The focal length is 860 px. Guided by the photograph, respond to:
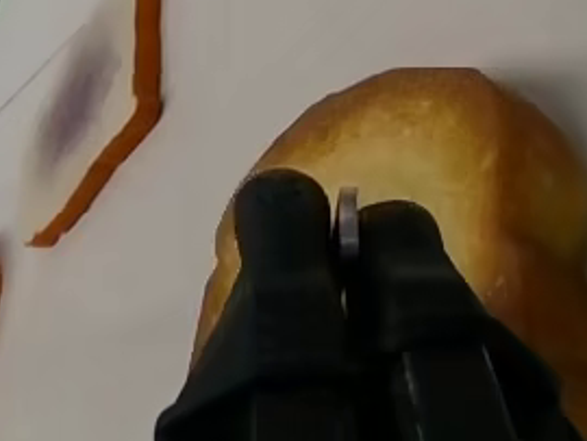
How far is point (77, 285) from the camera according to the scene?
1.196 feet

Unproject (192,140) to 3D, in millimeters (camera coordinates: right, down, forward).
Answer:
(-36, -29, 301)

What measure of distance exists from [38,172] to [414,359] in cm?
38.0

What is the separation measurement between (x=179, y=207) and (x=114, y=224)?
0.191 ft

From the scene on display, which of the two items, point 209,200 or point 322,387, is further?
point 209,200

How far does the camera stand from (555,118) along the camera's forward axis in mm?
162

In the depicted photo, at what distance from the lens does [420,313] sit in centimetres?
7.4

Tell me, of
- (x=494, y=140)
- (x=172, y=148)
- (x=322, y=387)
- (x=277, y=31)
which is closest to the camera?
(x=322, y=387)

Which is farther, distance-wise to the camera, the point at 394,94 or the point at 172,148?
the point at 172,148

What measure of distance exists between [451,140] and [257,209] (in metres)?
0.07

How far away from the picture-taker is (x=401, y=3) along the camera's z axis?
214mm

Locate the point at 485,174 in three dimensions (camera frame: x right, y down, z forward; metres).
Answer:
(0.032, -0.008, 0.145)

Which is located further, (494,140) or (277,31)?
(277,31)

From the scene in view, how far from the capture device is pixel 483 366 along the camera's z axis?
7.0cm

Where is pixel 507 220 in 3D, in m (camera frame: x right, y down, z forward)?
(0.035, 0.000, 0.140)

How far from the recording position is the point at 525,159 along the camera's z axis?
0.14m

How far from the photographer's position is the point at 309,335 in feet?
0.23

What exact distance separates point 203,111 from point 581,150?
168 mm

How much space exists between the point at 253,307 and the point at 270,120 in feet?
0.61

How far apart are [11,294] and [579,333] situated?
0.38m

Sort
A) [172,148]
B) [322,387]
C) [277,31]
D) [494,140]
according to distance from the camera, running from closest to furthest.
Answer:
1. [322,387]
2. [494,140]
3. [277,31]
4. [172,148]

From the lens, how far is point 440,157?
15.5 cm

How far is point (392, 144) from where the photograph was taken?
0.17m
